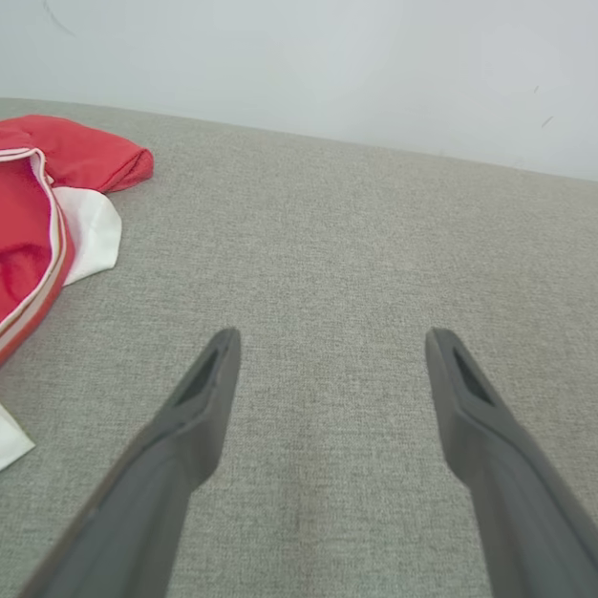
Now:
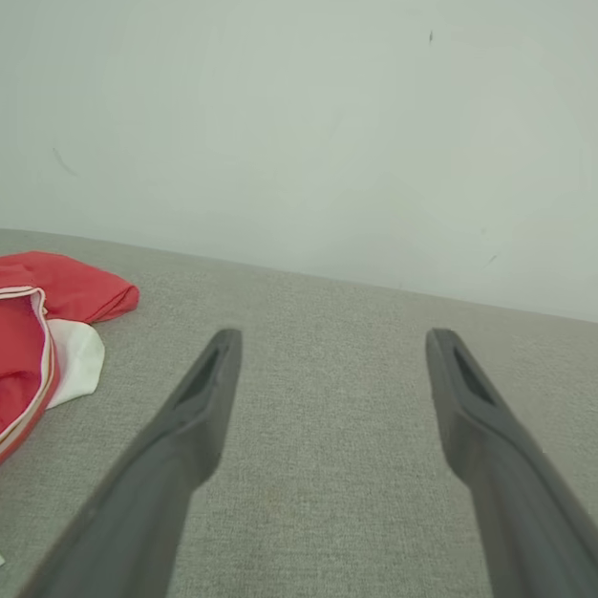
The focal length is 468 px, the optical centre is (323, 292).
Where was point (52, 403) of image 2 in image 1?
[69, 279]
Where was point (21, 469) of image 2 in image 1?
[43, 349]
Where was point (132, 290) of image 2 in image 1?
[145, 155]
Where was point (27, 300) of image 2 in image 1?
[26, 163]
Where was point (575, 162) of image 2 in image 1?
out of view
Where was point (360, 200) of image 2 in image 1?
[399, 51]
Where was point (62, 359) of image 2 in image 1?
[75, 232]
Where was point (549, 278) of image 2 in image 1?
out of view
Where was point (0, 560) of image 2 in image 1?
[29, 444]
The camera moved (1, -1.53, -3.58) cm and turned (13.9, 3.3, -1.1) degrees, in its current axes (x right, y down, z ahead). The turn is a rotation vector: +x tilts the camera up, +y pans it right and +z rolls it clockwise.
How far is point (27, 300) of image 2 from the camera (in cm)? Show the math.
Same point in image 1: (26, 163)
Lens distortion: small
Without the rotation = (26, 163) rotated by (-13.9, -3.3, 1.1) degrees = (1, 271)
Shift in y = 271 − 300 = -29 px
Pixels from centre = 271 − 292 = -21 px
Depth = (focal length × move down − pixels from centre × move ahead) / shift = (468 × (-1.53) − (-21) × (-3.58)) / (-29) = (-716.04 − 75.18) / (-29) = -791.22 / (-29) = 27.3 cm
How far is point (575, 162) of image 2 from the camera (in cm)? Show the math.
Same point in image 1: out of view, so can't triangulate
Estimated depth ≈ 59.5 cm
